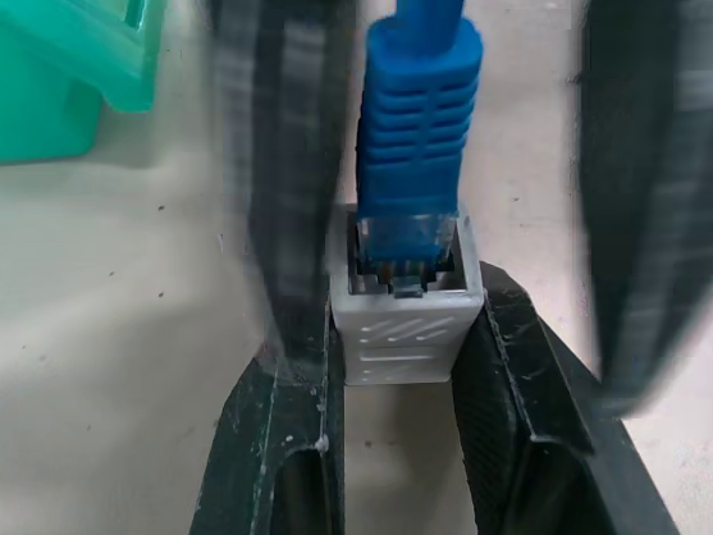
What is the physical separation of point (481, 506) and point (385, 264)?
0.04m

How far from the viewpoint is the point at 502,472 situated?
0.06 metres

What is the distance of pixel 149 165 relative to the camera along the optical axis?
119 millimetres

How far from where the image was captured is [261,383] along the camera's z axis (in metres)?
0.07

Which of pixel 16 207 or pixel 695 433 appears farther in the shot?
pixel 16 207

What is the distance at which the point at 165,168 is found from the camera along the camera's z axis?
11.9 centimetres

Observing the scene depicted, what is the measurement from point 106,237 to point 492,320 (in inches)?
3.35

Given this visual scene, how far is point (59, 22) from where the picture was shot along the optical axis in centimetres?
8.9

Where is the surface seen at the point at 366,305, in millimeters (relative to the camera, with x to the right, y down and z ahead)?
(1, 5, 72)

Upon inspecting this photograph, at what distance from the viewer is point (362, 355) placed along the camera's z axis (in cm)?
8.1

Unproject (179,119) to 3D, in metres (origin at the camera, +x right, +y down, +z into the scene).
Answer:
(-0.045, -0.038, 0.126)

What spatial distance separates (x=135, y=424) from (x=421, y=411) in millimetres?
52

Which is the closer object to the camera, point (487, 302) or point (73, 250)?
point (487, 302)

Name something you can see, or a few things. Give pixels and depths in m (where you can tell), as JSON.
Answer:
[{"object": "white coupler", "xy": [403, 321], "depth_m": 0.074}, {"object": "blue cable", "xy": [411, 140]}]

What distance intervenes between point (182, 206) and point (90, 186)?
2.4 centimetres

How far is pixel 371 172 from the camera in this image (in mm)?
61

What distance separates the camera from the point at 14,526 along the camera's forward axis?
83 mm
